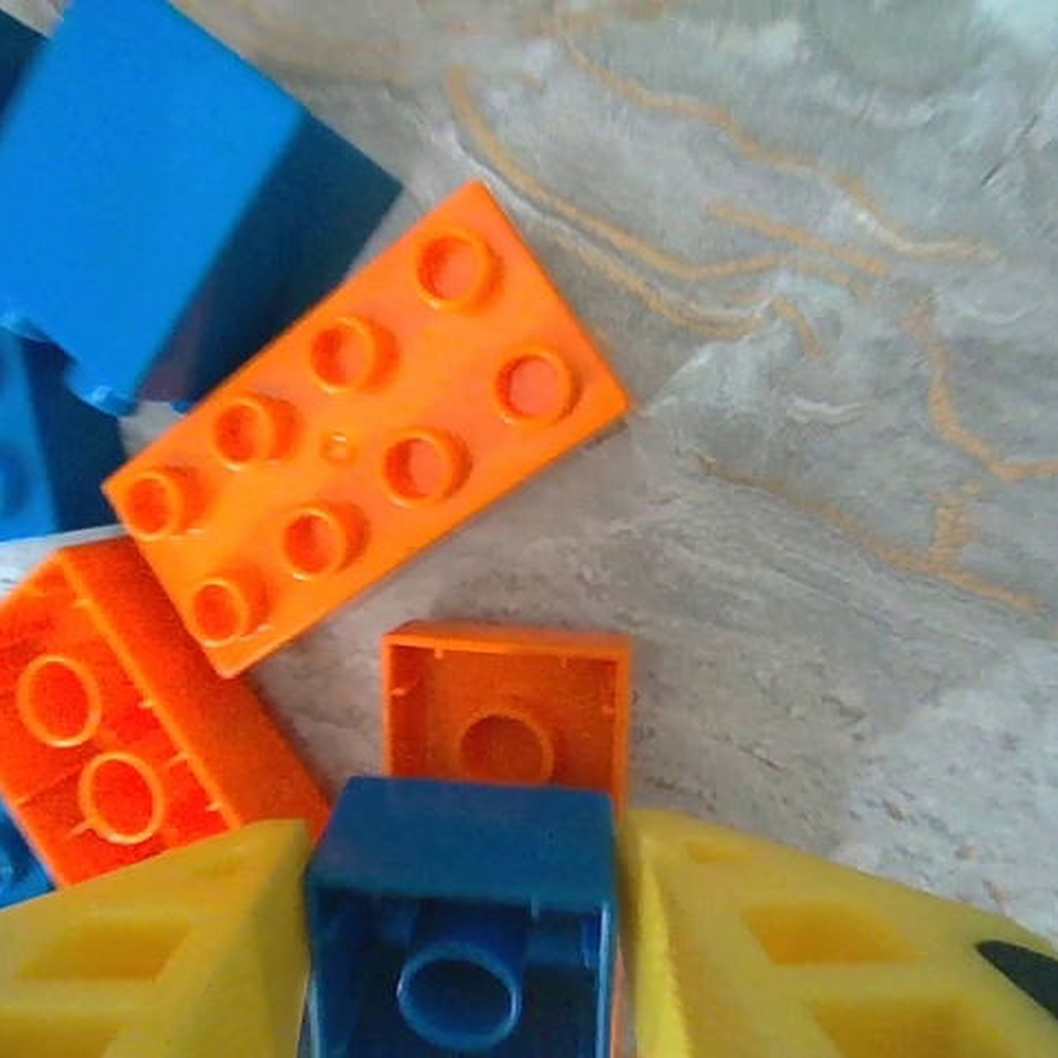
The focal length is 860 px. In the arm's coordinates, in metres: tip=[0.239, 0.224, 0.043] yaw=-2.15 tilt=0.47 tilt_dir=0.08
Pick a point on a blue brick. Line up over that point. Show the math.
Blue brick: pixel (459, 898)
Spot straight below the gripper: (464, 855)
Error right in the image ≈ 0.002 m
Error up in the image ≈ -0.001 m
Image right, in the arm's axes = (cos(yaw), sin(yaw)) = (cos(-2.15), sin(-2.15)) = (-0.547, -0.837)
Image up, in the arm's axes = (-sin(yaw), cos(yaw)) = (0.837, -0.547)
Move = error right × image right + error up × image up = 0.002 × (-0.547, -0.837) + (-0.001) × (0.837, -0.547) = (-0.002, -0.001) m
Target = tip + move = (0.239, 0.224) + (-0.002, -0.001) = (0.237, 0.223) m
Distance to move = √((-0.002)² + (-0.001)²) = 0.002 m
Lined up to begin with (within 0.02 m)? 0.002 < 0.02, so yes
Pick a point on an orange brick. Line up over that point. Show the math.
Orange brick: pixel (444, 375)
Spot straight below the gripper: (464, 855)
Error right in the image ≈ -0.003 m
Error up in the image ≈ 0.053 m
Image right, in the arm's axes = (cos(yaw), sin(yaw)) = (cos(-2.15), sin(-2.15)) = (-0.547, -0.837)
Image up, in the arm's axes = (-sin(yaw), cos(yaw)) = (0.837, -0.547)
Move = error right × image right + error up × image up = -0.003 × (-0.547, -0.837) + 0.053 × (0.837, -0.547) = (0.046, -0.026) m
Target = tip + move = (0.239, 0.224) + (0.046, -0.026) = (0.285, 0.198) m
Distance to move = √(0.046² + (-0.026)²) = 0.053 m
Lined up to begin with (within 0.02 m)? 0.053 ≥ 0.02, so no
